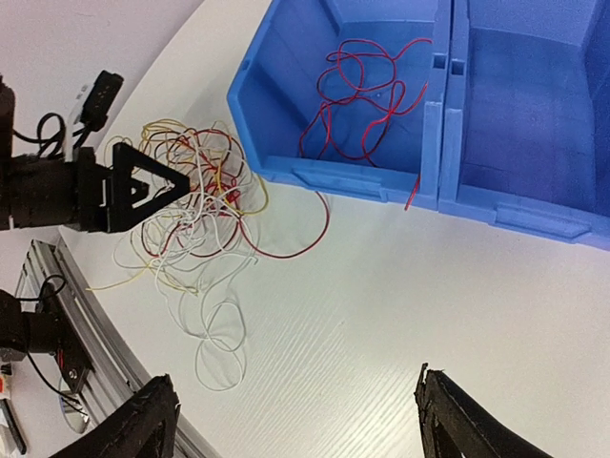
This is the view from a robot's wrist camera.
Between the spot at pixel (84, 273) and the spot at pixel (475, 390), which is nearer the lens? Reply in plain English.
In this photo, of the spot at pixel (475, 390) and the spot at pixel (84, 273), the one closer to the camera is the spot at pixel (475, 390).

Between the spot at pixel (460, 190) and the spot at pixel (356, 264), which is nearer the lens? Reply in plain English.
In this photo, of the spot at pixel (356, 264) and the spot at pixel (460, 190), the one closer to the camera is the spot at pixel (460, 190).

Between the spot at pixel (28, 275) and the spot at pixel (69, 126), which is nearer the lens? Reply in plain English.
In this photo, of the spot at pixel (69, 126) and the spot at pixel (28, 275), the one closer to the camera is the spot at pixel (69, 126).

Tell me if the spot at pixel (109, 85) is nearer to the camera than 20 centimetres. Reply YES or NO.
NO

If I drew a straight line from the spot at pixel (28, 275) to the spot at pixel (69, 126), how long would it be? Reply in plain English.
Between the spot at pixel (28, 275) and the spot at pixel (69, 126), the distance is 43.8 centimetres.

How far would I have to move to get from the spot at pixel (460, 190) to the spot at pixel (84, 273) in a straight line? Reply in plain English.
The straight-line distance between the spot at pixel (460, 190) and the spot at pixel (84, 273) is 50.1 centimetres.

